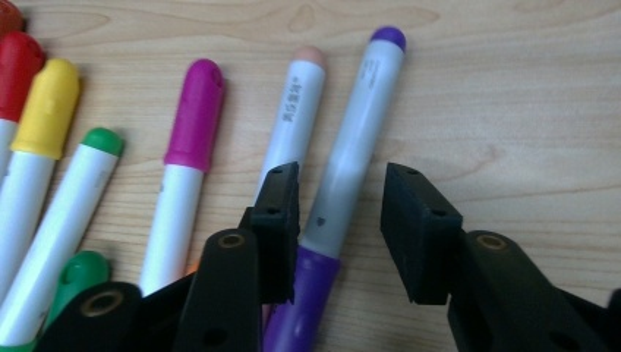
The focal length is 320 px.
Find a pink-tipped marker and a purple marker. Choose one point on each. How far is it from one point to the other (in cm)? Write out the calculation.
Pink-tipped marker: pixel (289, 110), depth ≈ 11.8 cm
Purple marker: pixel (352, 147), depth ≈ 11.2 cm
Difference in the image plane ≈ 2.7 cm
Depth difference = 11.8 - 11.2 = 0.6 cm
Distance = √(difference in the image plane² + depth difference²) = √(2.7² + 0.6²) = 2.8 cm
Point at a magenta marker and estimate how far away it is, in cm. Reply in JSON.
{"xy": [186, 147], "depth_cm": 12.3}
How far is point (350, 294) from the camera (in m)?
0.114
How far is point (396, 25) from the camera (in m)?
0.134
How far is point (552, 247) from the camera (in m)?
0.106
